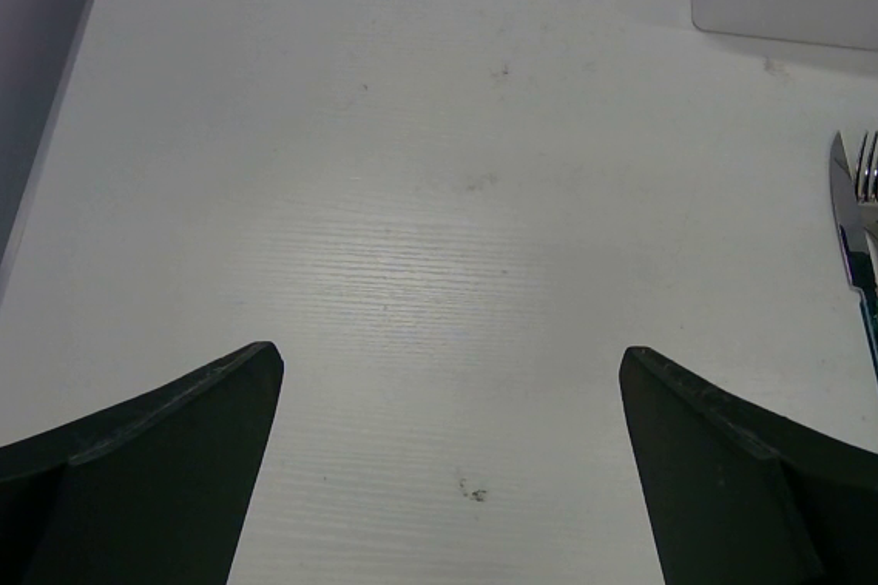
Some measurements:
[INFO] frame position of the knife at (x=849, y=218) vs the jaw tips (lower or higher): higher
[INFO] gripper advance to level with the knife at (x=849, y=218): 7.9in
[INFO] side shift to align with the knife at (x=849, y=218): right by 9.8in
